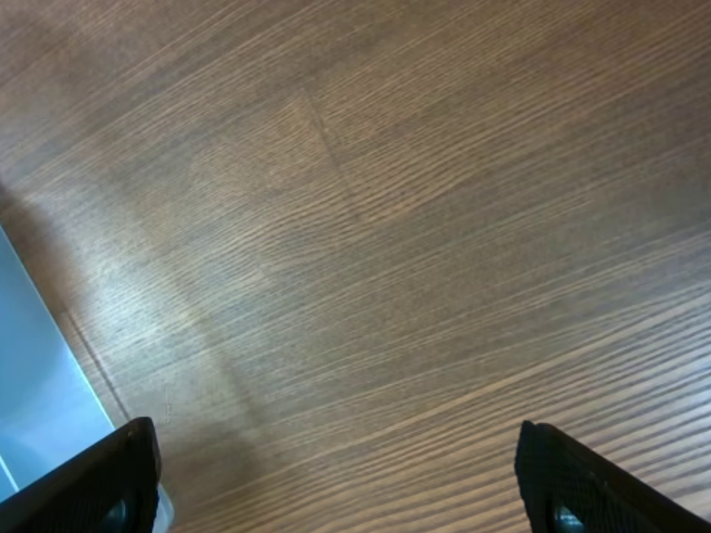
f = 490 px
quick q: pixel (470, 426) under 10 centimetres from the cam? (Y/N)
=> N
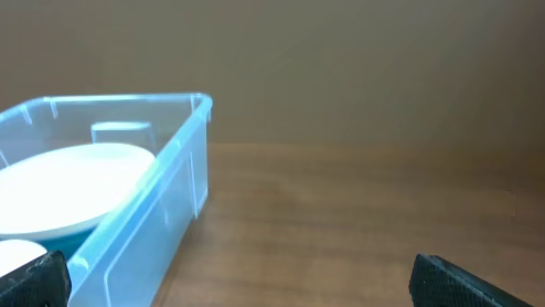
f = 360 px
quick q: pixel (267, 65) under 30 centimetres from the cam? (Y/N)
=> N
